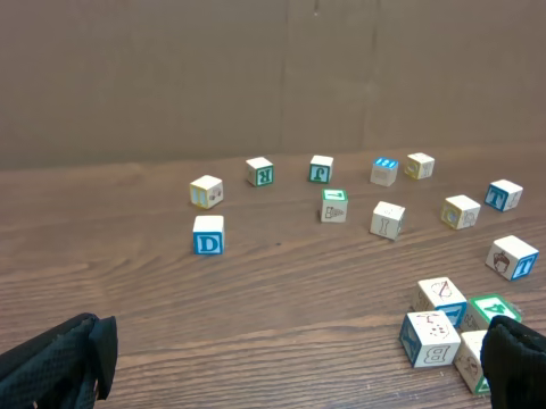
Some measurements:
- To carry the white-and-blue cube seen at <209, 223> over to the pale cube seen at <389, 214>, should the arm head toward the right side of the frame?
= yes
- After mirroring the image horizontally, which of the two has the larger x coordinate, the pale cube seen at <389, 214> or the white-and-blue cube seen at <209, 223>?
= the white-and-blue cube
